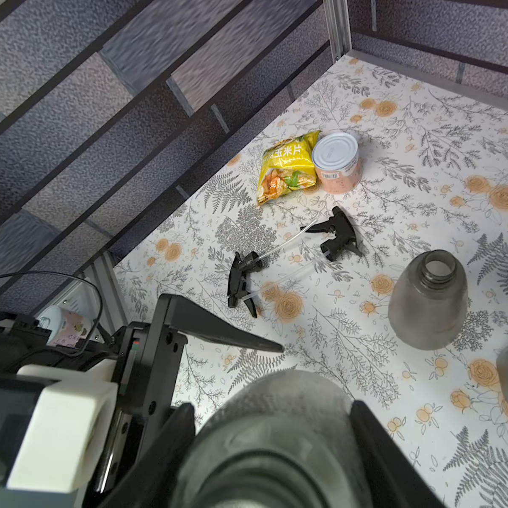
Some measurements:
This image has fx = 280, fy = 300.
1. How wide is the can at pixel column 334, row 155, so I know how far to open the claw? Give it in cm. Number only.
7.0
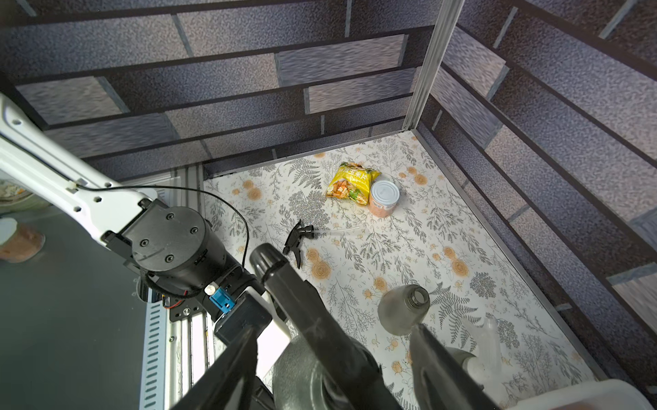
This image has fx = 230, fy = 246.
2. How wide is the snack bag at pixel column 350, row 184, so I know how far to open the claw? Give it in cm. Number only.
10.3
